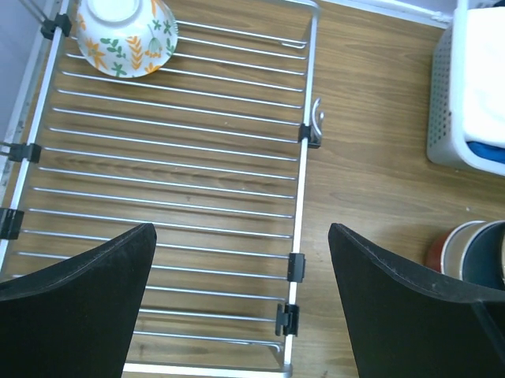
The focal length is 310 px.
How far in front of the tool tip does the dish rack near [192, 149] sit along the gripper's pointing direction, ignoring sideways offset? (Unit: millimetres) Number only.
229
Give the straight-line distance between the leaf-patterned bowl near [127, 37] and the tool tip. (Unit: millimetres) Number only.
296
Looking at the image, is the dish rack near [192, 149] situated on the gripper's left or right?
left
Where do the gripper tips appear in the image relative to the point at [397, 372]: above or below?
above
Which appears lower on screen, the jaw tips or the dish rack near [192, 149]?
the jaw tips
